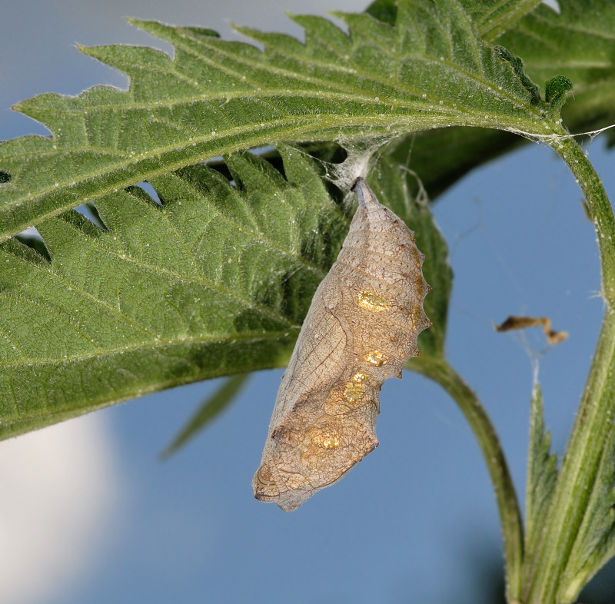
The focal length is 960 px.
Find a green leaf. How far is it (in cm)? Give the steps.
Location: (538, 483)
Edge pixels: (529, 582), (540, 386)
Apparent size = √((540 − 529)² + (582 − 386)²) = 196 px
Actual size ≈ 1.2 cm
Distance from the camera = focal length × actual size / apparent size = 960 × 1.2 / 196 = 5.9 cm
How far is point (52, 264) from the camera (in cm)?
5.5
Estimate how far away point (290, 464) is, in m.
0.055
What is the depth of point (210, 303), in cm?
5.8
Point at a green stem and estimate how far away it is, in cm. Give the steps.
Location: (491, 461)
Edge pixels: (443, 360), (519, 595)
Apparent size = √((519 − 443)² + (595 − 360)²) = 247 px
Actual size ≈ 1.7 cm
Distance from the camera = focal length × actual size / apparent size = 960 × 1.7 / 247 = 6.6 cm
